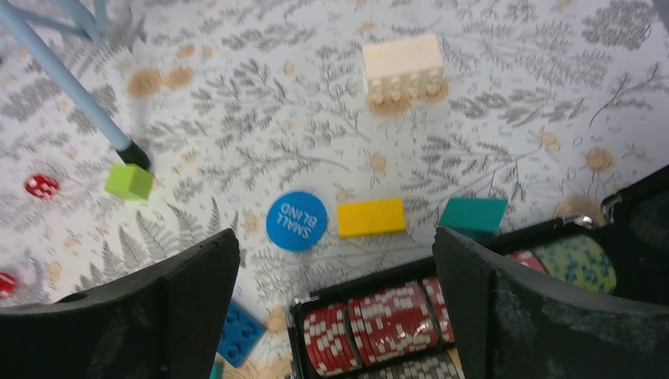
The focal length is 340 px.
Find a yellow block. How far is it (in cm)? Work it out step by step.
Pixel: (370, 217)
Endpoints: (338, 221), (403, 214)
Apparent size = √((403 − 338)² + (221 − 214)²) = 65 px
Physical size ≈ 4.9 cm
Depth = focal length × physical size ÷ apparent size = 340 × 4.9 ÷ 65 = 25.6 cm
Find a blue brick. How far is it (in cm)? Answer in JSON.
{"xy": [242, 332], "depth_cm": 24.2}
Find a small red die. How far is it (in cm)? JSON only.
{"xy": [40, 185], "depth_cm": 31.6}
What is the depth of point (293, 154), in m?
0.305
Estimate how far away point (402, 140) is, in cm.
29.4
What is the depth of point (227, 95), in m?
0.342
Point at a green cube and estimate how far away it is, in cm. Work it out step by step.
Pixel: (128, 181)
Endpoints: (124, 199), (134, 164)
Apparent size = √((134 − 124)² + (199 − 164)²) = 36 px
Physical size ≈ 3.3 cm
Depth = focal length × physical size ÷ apparent size = 340 × 3.3 ÷ 36 = 31.2 cm
